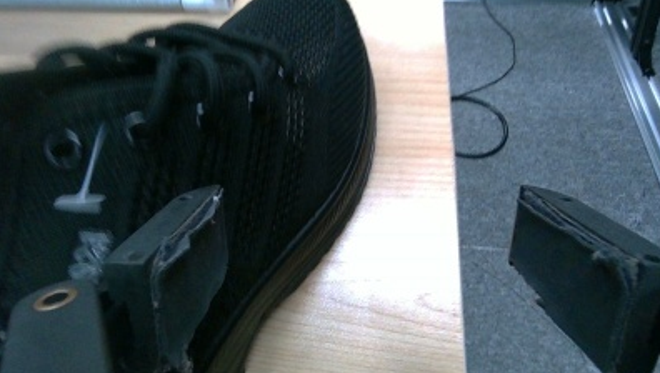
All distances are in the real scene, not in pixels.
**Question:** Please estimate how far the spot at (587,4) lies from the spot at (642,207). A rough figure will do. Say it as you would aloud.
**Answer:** eighty centimetres

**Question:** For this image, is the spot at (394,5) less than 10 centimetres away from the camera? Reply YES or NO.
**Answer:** NO

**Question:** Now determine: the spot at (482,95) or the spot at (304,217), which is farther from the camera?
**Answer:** the spot at (482,95)

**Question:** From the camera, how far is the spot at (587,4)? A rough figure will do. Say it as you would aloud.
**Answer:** one hundred twenty-six centimetres

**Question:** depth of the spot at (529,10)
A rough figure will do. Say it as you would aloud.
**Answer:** one hundred twenty-six centimetres

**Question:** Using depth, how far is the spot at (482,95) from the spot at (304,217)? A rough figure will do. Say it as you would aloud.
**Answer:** one hundred nine centimetres

